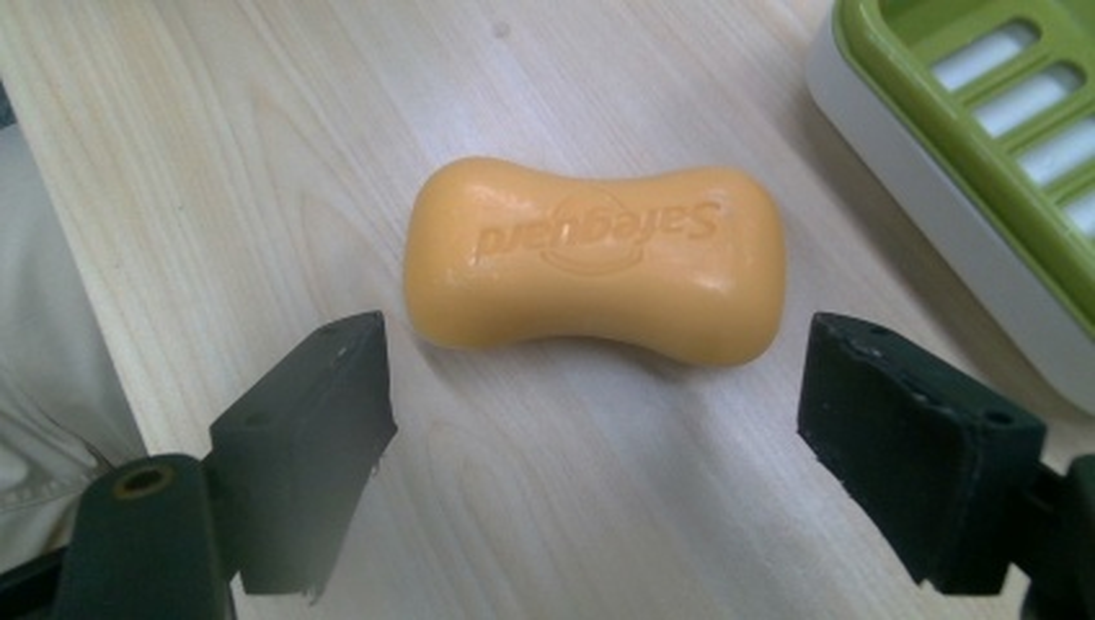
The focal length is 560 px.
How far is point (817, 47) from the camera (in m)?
0.151
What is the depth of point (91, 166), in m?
0.180
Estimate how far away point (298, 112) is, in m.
0.180
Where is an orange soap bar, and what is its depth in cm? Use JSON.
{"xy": [641, 262], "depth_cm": 12.9}
